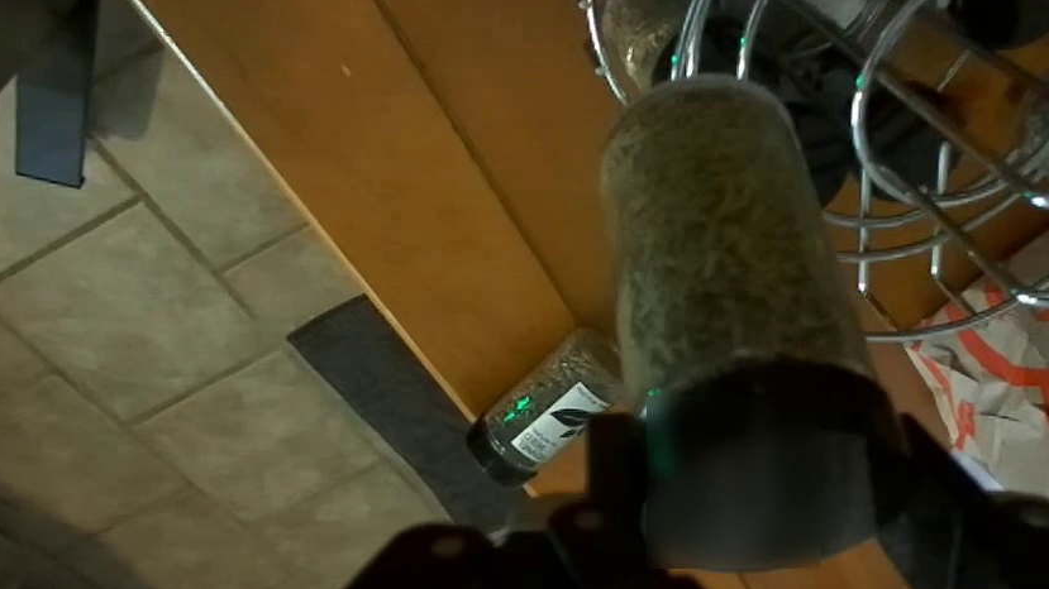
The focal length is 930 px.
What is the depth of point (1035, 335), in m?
0.469
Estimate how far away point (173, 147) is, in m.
1.327
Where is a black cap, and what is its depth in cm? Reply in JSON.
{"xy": [771, 444], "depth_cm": 14.2}
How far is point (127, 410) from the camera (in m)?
1.599
